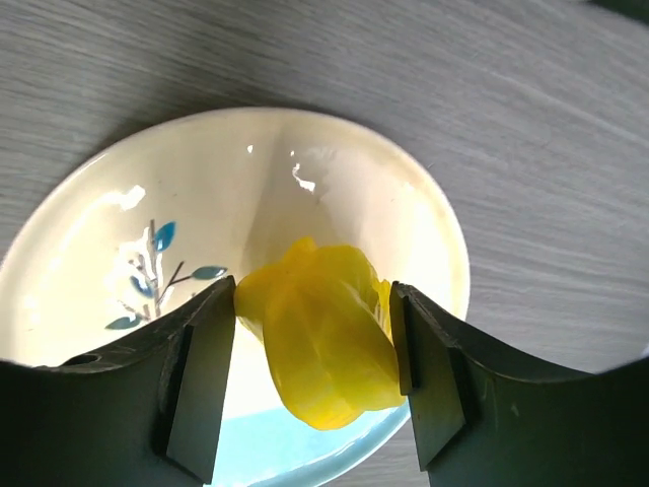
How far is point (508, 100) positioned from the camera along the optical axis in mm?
183

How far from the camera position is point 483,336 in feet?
0.305

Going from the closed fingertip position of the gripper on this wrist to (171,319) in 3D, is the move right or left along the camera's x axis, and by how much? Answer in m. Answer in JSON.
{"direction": "left", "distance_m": 0.037}

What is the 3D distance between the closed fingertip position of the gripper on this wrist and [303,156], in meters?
0.052

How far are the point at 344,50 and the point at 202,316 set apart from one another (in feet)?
0.367

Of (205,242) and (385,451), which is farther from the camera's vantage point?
(385,451)

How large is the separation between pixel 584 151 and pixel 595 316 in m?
0.126

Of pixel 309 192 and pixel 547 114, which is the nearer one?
pixel 309 192

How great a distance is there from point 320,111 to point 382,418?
173mm

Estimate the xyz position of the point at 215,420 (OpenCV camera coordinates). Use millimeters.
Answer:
(-33, 53, 117)

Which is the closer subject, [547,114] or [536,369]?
[536,369]

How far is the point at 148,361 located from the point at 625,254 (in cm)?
29.2

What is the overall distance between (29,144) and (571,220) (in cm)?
26.0

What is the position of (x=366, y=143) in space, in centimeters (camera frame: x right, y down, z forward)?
(1.6, -3.9, 15.7)

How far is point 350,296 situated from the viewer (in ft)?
0.422

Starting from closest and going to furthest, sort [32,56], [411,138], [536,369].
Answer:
[536,369] < [32,56] < [411,138]

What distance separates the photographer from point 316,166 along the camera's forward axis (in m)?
0.159

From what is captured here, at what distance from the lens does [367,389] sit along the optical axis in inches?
4.88

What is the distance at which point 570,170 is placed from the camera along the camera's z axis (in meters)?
0.212

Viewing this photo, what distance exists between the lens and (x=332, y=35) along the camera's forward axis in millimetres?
148

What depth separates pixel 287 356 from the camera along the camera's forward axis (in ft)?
0.412

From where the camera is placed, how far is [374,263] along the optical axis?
0.615 ft

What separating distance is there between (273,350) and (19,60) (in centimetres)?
12.1

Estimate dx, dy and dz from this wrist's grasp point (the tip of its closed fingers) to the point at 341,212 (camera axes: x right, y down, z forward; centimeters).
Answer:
(0.9, -3.1, 2.1)

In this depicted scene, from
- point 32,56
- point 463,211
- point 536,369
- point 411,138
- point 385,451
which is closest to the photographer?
point 536,369

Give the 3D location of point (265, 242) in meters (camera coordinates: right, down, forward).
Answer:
(-0.025, 0.000, 0.166)

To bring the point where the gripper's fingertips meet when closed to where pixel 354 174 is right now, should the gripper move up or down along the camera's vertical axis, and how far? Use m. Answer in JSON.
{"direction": "up", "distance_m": 0.047}
